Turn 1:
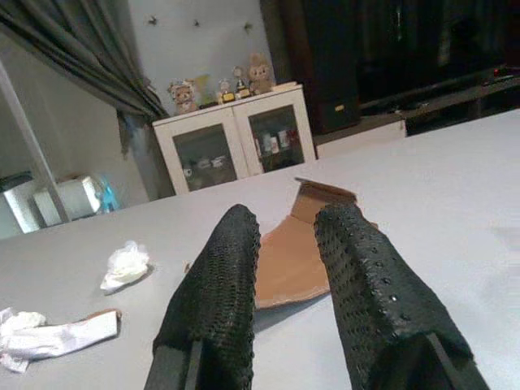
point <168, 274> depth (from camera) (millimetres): 401
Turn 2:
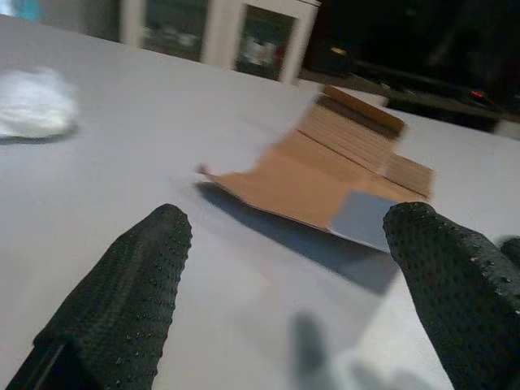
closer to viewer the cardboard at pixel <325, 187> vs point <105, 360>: point <105, 360>
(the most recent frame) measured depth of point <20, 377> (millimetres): 52
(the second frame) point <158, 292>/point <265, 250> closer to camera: point <158, 292>
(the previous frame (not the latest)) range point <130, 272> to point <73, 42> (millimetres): 1287
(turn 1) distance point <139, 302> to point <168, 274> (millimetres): 53
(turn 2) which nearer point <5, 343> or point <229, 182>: point <5, 343>
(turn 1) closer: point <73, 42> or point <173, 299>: point <173, 299>
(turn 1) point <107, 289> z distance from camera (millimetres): 386
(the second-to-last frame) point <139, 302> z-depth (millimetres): 356
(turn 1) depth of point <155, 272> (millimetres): 414
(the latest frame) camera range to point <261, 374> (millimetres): 131
